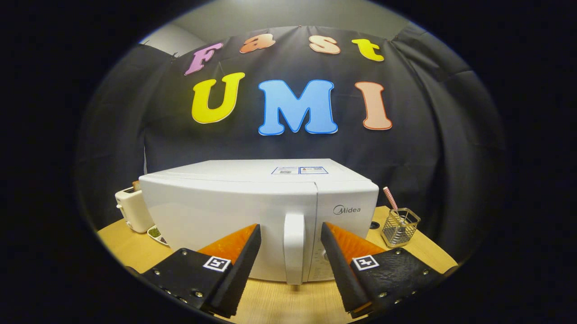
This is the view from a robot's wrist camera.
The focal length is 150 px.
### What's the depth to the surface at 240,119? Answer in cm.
60 cm

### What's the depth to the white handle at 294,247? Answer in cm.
13 cm

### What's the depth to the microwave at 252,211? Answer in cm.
16 cm

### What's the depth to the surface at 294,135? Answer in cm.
59 cm

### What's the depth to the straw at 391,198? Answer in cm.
33 cm

